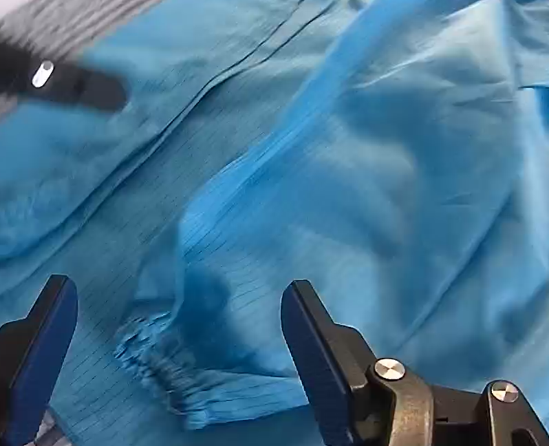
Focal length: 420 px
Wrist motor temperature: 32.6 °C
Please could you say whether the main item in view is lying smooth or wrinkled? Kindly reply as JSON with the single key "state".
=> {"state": "wrinkled"}
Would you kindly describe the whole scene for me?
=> Blue fabric fills most of the view, lying in loose folds with a gathered, ruffled edge near the lower left. Dark gripper parts show at the left and along the bottom, with round silver-coloured fasteners at the lower right. A little of a greyish surface is visible in the top left corner.
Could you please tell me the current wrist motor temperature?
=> 32.6 °C
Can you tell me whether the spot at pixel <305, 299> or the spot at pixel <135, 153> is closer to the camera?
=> the spot at pixel <305, 299>
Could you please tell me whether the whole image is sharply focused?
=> No, parts of the image look soft and blurry.
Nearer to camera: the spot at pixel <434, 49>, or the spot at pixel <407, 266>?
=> the spot at pixel <407, 266>
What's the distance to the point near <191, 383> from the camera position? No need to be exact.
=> about 7 inches
